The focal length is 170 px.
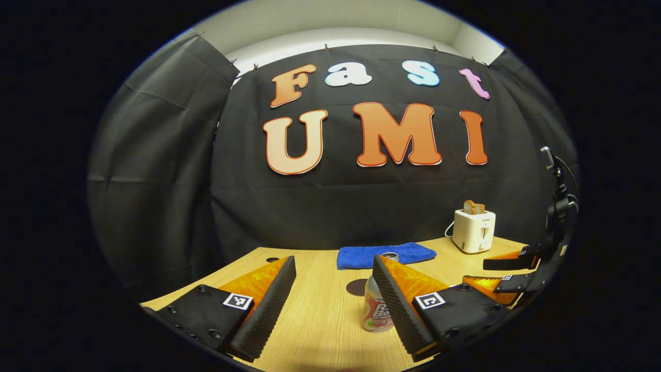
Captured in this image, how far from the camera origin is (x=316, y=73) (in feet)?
2.077

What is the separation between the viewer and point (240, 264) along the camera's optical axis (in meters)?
0.438

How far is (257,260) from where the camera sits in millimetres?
481

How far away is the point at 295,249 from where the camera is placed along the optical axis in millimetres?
608

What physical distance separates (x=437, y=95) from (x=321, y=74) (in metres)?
0.560

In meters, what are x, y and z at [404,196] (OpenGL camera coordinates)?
(0.270, -0.032, -0.553)

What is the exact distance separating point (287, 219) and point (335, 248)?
22.5 cm

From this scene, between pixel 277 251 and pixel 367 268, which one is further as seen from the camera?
pixel 277 251

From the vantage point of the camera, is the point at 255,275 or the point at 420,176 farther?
the point at 420,176

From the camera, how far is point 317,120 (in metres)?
0.605

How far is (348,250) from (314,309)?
301 mm

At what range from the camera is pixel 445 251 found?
0.435m

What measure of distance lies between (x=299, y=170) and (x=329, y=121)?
250 millimetres

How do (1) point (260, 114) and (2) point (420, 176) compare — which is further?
(1) point (260, 114)

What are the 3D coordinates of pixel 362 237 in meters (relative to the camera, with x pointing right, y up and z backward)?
(0.124, -0.209, -0.587)

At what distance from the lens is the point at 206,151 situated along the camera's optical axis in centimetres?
60.3

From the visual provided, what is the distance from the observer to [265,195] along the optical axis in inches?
24.13

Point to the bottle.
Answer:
(376, 310)
